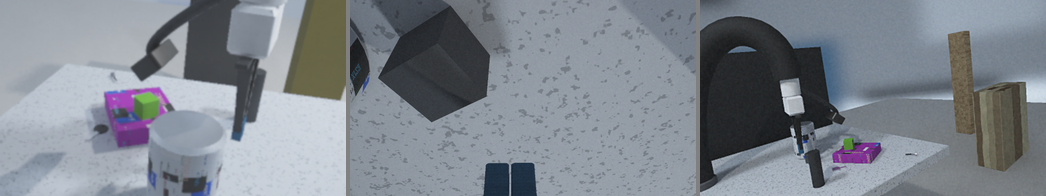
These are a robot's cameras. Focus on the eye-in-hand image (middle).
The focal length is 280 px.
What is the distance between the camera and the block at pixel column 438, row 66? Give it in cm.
10.5 centimeters
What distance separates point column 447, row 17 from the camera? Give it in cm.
11.3 centimeters
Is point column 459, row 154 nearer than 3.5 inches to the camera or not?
no
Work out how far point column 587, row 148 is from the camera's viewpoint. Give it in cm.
19.4 centimeters
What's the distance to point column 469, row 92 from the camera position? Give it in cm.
11.5 centimeters
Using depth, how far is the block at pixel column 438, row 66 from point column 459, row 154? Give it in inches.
4.1 inches
